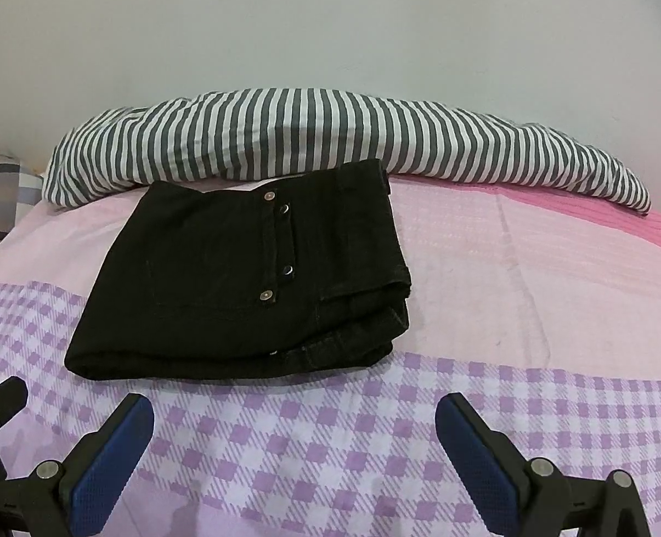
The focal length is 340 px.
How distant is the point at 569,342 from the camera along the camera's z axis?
24.2cm

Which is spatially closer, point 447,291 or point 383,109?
point 447,291

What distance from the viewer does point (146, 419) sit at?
90 millimetres

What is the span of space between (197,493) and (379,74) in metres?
0.559

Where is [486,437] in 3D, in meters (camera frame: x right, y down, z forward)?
(0.044, 0.045, 0.077)

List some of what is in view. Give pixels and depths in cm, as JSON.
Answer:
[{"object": "pants", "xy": [242, 277], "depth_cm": 25.7}]

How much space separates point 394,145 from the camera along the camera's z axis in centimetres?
37.4

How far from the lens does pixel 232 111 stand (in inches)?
14.44

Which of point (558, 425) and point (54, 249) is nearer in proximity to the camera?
point (558, 425)

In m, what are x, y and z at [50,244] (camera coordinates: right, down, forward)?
(-0.379, -0.043, 0.344)

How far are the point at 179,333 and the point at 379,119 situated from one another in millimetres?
318

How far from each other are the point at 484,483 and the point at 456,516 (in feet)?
0.441

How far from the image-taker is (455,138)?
378mm

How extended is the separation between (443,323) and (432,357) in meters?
0.035

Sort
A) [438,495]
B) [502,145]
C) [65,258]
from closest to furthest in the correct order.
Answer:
[438,495]
[65,258]
[502,145]

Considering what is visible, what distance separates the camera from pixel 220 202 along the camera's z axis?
0.318 metres

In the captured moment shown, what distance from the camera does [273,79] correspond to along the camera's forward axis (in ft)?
1.577

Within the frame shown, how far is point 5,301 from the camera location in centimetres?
27.3
